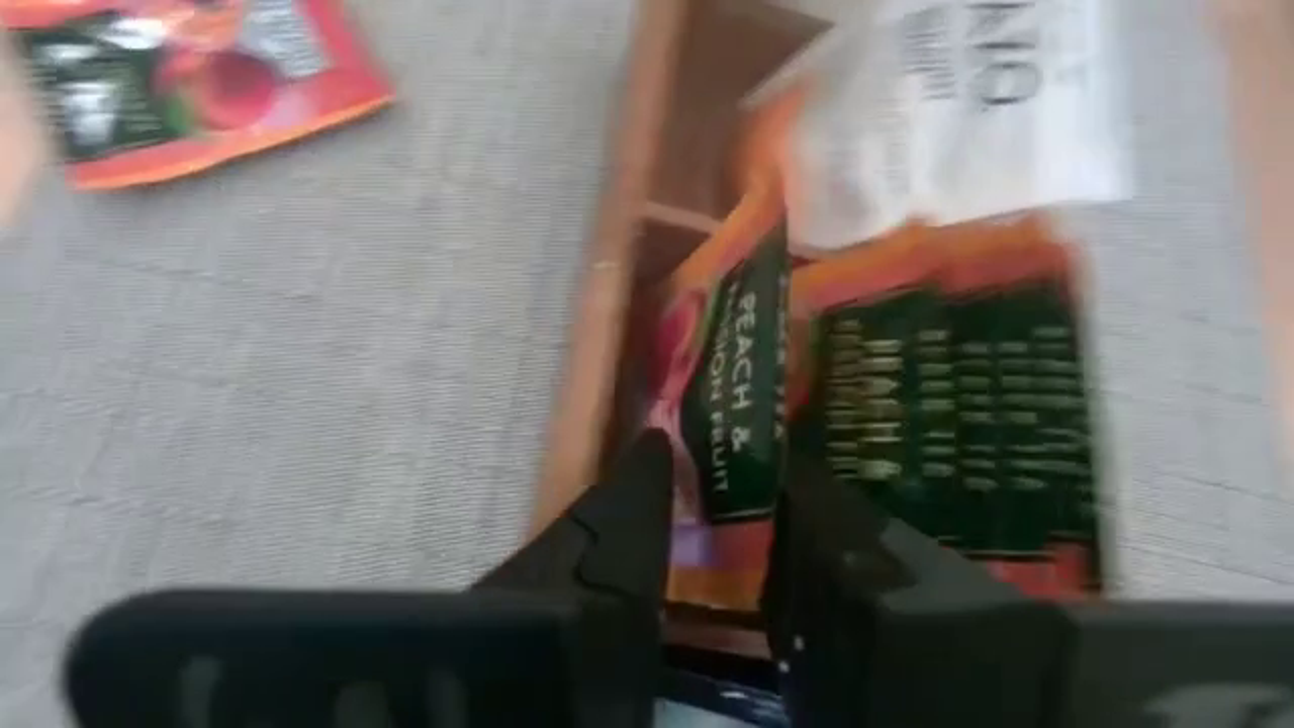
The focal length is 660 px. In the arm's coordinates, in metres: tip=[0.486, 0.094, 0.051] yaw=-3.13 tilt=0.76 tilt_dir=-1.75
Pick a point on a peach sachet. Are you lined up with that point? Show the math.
Peach sachet: at (732, 395)
Going straight down, the gripper lands at: (708, 475)
Offset right in the picture ~ -0.003 m
Offset up in the picture ~ 0.006 m
Picture right, in the arm's axes = (cos(yaw), sin(yaw)) = (cos(-3.13), sin(-3.13)) = (-1.000, -0.012)
Picture up, in the arm's axes = (-sin(yaw), cos(yaw)) = (0.012, -1.000)
Move = offset right * picture right + offset up * picture up = -0.003 * (-1.000, -0.012) + 0.006 * (0.012, -1.000) = (0.003, -0.006) m
Target = tip + move = (0.486, 0.094) + (0.003, -0.006) = (0.489, 0.088) m
Length of the move = sqrt(0.003**2 + (-0.006)**2) = 0.007 m
Lined up (within 0.02 m)? 0.007 < 0.02, so yes
